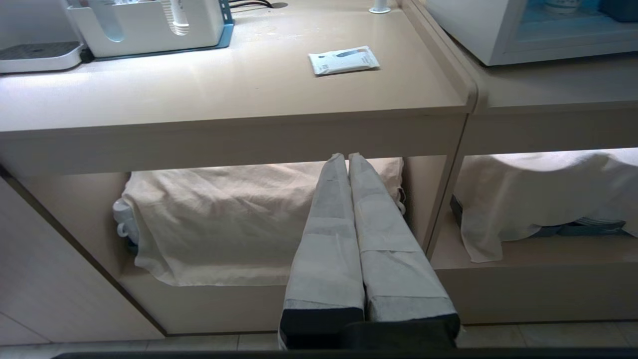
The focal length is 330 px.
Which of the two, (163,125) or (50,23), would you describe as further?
(50,23)

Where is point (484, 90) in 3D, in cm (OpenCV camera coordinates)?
(25.7, -14.1, 49.5)

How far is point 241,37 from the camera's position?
30.96 inches

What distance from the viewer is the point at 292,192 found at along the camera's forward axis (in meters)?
0.834

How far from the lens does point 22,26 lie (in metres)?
0.734

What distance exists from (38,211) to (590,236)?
136.8 cm

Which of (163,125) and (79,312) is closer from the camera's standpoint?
(163,125)

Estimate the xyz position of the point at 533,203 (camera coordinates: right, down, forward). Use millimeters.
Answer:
(545, 54, 810)

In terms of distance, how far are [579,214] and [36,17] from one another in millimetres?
1378

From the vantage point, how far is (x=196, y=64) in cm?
68.1

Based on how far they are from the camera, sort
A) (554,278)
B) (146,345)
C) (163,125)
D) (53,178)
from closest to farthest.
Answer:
(163,125)
(53,178)
(554,278)
(146,345)

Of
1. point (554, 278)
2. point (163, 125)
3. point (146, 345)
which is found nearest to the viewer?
point (163, 125)

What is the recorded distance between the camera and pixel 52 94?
2.040ft

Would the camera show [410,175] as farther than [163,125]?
Yes

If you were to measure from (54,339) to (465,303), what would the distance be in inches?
54.83

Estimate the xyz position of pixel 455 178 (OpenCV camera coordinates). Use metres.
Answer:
(0.269, -0.007, 0.628)

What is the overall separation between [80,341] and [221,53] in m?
1.147

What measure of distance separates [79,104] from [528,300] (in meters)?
1.256

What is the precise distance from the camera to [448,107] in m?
0.509

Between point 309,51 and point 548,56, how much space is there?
1.469ft

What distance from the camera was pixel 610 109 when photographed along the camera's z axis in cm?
50.8

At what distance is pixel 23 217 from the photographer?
68.4cm

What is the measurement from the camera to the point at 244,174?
2.878 feet
